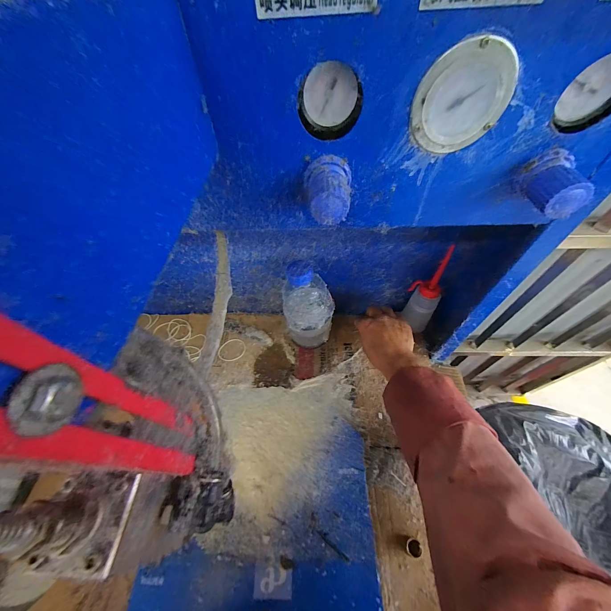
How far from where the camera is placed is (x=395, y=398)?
0.34 metres

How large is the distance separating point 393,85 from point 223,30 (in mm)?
101

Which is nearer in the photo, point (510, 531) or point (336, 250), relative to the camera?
point (510, 531)

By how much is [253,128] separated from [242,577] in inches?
18.94

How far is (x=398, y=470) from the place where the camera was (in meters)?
0.38

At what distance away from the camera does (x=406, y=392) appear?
0.32 m

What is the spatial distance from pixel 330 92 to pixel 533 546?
0.35m

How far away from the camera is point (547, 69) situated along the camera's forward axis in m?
0.15

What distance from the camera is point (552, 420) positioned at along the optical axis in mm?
619

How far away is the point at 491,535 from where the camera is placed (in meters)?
0.20

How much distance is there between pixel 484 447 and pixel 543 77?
0.29 m

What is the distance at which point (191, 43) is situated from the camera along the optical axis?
14.3cm

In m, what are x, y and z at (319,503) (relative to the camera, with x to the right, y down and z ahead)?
(0.020, 0.271, 0.354)

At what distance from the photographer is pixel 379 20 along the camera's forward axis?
0.14 metres

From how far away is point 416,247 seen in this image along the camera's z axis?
0.40 m

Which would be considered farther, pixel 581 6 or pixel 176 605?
pixel 176 605

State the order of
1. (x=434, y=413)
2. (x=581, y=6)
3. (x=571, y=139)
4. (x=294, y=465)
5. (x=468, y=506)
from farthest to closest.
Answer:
(x=294, y=465) → (x=434, y=413) → (x=468, y=506) → (x=571, y=139) → (x=581, y=6)

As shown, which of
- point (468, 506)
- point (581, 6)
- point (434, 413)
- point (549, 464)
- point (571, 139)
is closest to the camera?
point (581, 6)

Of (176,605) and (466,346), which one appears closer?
(176,605)

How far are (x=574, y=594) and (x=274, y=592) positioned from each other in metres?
0.30

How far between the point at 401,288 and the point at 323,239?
0.18 meters

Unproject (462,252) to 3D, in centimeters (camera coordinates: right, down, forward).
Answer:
(24.5, -8.2, 40.2)

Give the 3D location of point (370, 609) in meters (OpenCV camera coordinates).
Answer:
(0.075, 0.350, 0.297)
